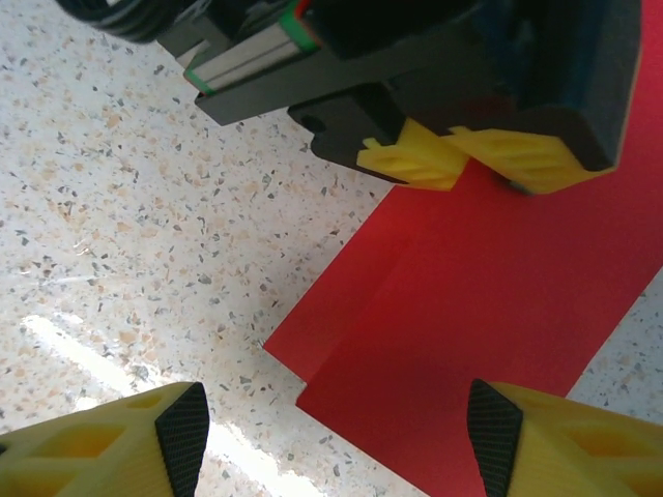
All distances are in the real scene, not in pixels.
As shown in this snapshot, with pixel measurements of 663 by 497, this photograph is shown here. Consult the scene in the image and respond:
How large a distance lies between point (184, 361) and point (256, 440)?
3.7 centimetres

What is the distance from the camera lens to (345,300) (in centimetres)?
14.2

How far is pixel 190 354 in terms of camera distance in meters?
0.141

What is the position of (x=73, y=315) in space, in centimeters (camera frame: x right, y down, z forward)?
(-9.0, 2.2, 13.9)

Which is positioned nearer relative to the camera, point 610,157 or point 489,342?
point 610,157

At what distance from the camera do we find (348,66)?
6.4 cm

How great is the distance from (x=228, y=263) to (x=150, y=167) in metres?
0.044

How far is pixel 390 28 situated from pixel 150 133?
4.45 inches

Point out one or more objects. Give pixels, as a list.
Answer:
- paper (497, 311)

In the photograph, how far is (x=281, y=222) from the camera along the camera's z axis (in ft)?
0.478

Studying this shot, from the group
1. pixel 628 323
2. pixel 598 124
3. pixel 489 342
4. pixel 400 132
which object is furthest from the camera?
pixel 628 323

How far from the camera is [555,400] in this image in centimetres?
7.7

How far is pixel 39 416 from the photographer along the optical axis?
13.6 centimetres

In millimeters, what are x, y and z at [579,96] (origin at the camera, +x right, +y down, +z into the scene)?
(37, -23, 60)

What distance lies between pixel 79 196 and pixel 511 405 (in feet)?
0.482

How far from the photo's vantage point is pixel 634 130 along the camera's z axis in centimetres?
12.9

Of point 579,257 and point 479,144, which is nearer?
point 479,144

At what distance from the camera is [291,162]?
0.482 feet
